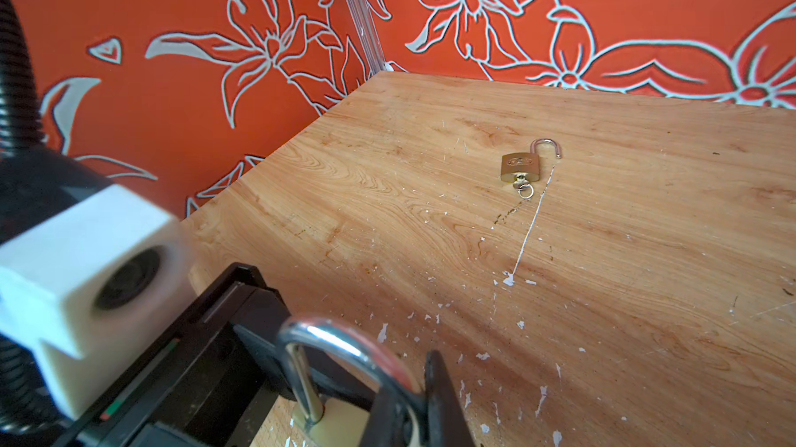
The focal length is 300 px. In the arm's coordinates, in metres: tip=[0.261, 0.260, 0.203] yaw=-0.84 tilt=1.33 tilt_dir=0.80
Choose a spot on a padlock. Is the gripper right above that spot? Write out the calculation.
Padlock: pixel (338, 430)
Where the gripper would land: below the image
Offset right in the image: about -0.038 m
Offset up in the image: about -0.006 m (measured in the arm's xy plane; from this camera angle, the point appears above the landing spot)
Image right, in the arm's axes = (cos(yaw), sin(yaw)) = (cos(-0.84), sin(-0.84)) = (0.667, -0.745)
Image up, in the arm's axes = (-sin(yaw), cos(yaw)) = (0.745, 0.667)
Move = offset right * image right + offset up * image up = -0.038 * (0.667, -0.745) + (-0.006) * (0.745, 0.667) = (-0.030, 0.024) m
New position = tip + move = (0.261, 0.260) + (-0.030, 0.024) = (0.231, 0.284) m
Length of the move = sqrt((-0.030)^2 + 0.024^2) = 0.038 m
Lined up (within 0.02 m)? 0.038 >= 0.02, so no
